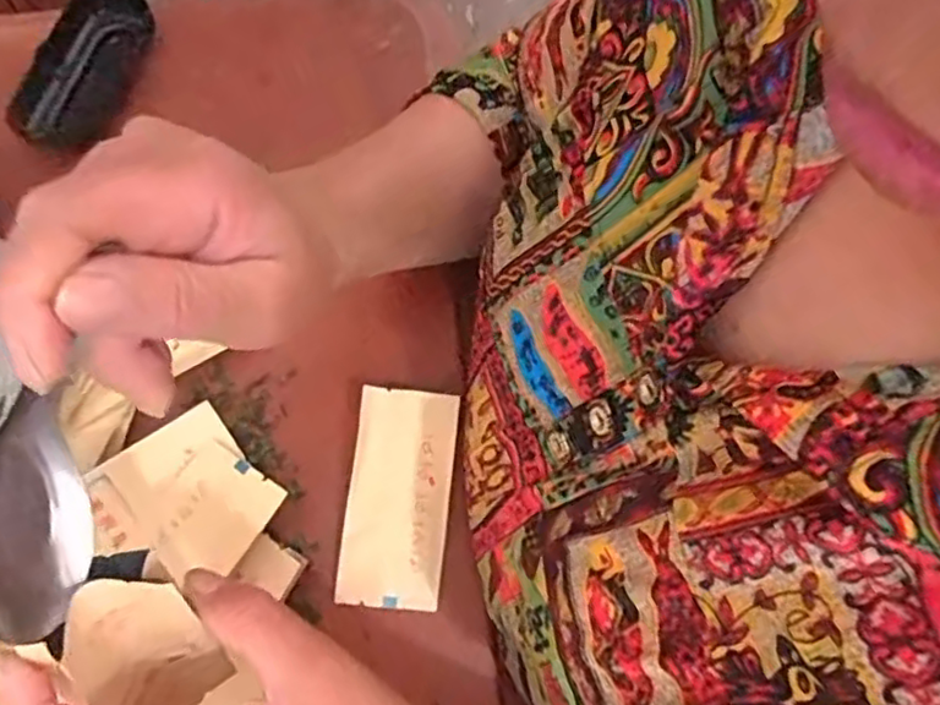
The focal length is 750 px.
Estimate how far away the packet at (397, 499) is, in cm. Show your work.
Opposite edges: (411, 389), (385, 608)
Physical span ≈ 11.3 cm
Apparent span = √((411 - 385)² + (608 - 389)²) = 221 px
Distance = focal length · physical span / apparent span = 750 · 11.3 / 221 = 38.3 cm
